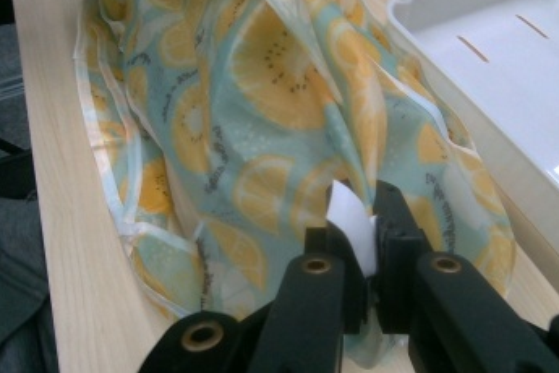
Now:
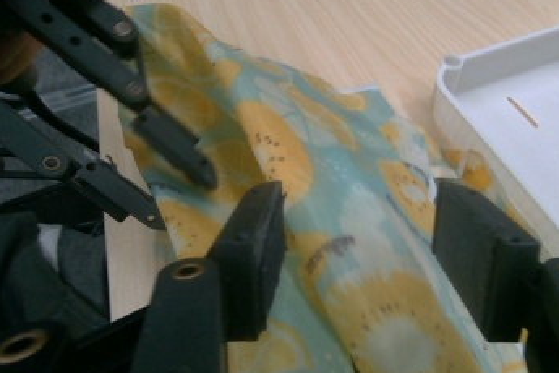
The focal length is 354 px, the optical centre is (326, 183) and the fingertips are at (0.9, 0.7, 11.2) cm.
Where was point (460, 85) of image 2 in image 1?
[411, 24]
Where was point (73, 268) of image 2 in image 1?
[5, 233]
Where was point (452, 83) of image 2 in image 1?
[403, 20]
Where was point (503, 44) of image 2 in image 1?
out of view
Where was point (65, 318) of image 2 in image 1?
out of view
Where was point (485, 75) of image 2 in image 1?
[435, 14]
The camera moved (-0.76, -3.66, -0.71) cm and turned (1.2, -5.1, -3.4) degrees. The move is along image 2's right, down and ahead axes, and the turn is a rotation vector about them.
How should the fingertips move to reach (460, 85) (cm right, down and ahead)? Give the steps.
Match in image 1: (411, 24)
Lens distortion: small
With the camera's turn undone = (411, 24) rotated by (-1.2, 5.1, 3.4) degrees = (454, 35)
Shift in y = 35 - 85 = -50 px
Pixels from centre = 35 - 183 = -148 px
Depth = (focal length · move down - pixels from centre · move ahead) / shift = (354 · (-3.66) - (-148) · (-0.71)) / (-50) = (-1295.64 - 105.08) / (-50) = -1400.72 / (-50) = 28.0 cm
Right of the camera = (x - centre x) · depth / focal length = (460 - 326) · 28.0 / 354 = 10.6 cm
Down from the camera = (y - centre y) · depth / focal length = (85 - 183) · 28.0 / 354 = -7.8 cm
Offset = (right, down, depth) - fingertips = (10.6, -7.8, 28.0) - (0.9, 0.7, 11.2) = (9.7, -8.5, 16.8) cm
Would the fingertips close on that exact spot? no
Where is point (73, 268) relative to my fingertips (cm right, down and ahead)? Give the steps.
Match in image 1: (5, 233)
Lens distortion: small
With the camera's turn undone = (5, 233) rotated by (-1.2, 5.1, 3.4) degrees = (55, 220)
Shift in y = 220 - 268 = -48 px
Pixels from centre = 220 - 183 = 37 px
Depth = (focal length · move down - pixels from centre · move ahead) / shift = (354 · (-3.66) - 37 · (-0.71)) / (-48) = (-1295.64 - (-26.27)) / (-48) = -1269.37 / (-48) = 26.4 cm
Right of the camera ≈ -19.1 cm
Down from the camera ≈ 6.5 cm
Offset = (right, down, depth) - fingertips = (-19.1, 6.5, 26.4) - (0.9, 0.7, 11.2) = (-20.0, 5.8, 15.2) cm
Would the fingertips close on that exact spot? no
